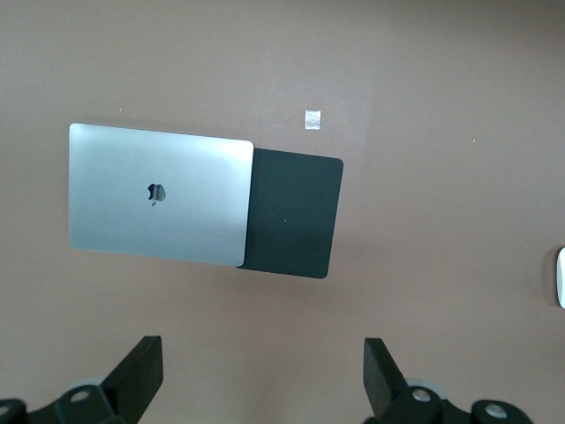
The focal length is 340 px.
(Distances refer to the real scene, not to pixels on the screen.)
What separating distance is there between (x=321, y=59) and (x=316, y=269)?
1.129 ft

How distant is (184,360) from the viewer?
625 mm

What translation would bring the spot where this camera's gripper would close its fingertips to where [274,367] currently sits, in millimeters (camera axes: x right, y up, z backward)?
(-8, -214, -458)

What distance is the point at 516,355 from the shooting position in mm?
608

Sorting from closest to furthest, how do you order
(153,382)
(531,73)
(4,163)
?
(153,382) < (531,73) < (4,163)

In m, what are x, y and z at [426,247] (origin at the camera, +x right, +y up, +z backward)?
(0.241, -0.054, -0.582)

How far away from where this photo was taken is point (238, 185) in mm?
562

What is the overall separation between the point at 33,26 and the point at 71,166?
0.224 m

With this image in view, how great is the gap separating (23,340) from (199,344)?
0.327 meters

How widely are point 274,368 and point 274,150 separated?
1.283ft

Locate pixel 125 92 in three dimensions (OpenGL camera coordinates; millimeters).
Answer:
(-259, 201, -553)

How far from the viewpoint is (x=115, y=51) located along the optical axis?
0.543 metres

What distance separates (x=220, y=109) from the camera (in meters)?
0.554

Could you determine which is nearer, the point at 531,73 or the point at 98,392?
the point at 98,392

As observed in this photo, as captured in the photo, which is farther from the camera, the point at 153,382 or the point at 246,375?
the point at 246,375

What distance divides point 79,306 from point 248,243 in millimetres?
330

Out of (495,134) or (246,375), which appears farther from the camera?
(246,375)

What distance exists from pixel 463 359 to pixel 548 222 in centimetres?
27.8

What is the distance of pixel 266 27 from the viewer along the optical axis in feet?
1.746

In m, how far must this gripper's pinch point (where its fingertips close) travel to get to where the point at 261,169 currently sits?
0.427

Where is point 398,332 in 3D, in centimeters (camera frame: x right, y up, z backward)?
(20.2, -20.8, -60.6)

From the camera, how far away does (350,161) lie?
562mm

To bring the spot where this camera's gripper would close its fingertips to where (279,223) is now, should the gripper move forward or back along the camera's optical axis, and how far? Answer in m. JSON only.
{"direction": "forward", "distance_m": 0.416}

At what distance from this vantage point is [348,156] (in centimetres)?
56.1

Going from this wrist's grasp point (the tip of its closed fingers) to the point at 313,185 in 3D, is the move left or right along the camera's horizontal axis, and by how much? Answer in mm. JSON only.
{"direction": "right", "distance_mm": 58}

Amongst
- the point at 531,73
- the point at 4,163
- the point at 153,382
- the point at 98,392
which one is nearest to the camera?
the point at 98,392

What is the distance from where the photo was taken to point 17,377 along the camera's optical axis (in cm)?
63.8
